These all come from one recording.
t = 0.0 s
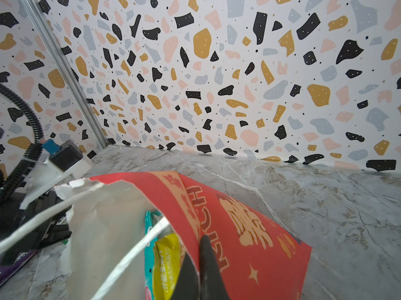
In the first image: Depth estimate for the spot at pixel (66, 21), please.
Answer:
That's 22.2 in.
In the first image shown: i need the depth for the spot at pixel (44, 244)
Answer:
The spot at pixel (44, 244) sits about 9.5 in away.
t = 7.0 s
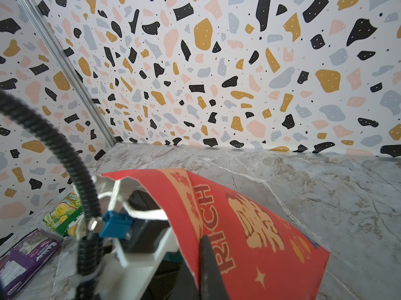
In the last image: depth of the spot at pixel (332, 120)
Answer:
Depth: 17.4 in.
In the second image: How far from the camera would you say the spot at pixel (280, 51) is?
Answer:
The camera is 15.7 in from the spot at pixel (280, 51).
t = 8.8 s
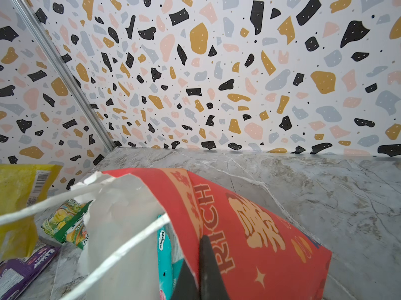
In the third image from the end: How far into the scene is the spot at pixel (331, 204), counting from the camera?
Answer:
Somewhere near 14.9 in.
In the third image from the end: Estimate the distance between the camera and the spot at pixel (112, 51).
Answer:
22.2 in, roughly.
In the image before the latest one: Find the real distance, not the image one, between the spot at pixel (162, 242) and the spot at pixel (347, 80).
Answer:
19.4 in or so.
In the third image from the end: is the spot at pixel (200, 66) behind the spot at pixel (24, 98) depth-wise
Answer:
No
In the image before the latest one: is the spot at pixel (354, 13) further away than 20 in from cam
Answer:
No
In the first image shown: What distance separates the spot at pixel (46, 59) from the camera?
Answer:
Estimated at 24.3 in.
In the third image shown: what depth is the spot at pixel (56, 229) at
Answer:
I'd say 18.3 in.
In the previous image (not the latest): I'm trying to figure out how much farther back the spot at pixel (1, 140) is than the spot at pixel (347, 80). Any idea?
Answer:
Looks like 5.9 in.
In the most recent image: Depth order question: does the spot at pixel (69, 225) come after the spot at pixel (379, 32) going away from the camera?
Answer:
Yes
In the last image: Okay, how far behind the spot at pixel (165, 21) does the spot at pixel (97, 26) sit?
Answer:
Roughly 2.8 in farther from the camera.
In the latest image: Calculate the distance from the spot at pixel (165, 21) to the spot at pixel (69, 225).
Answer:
roughly 22.9 in
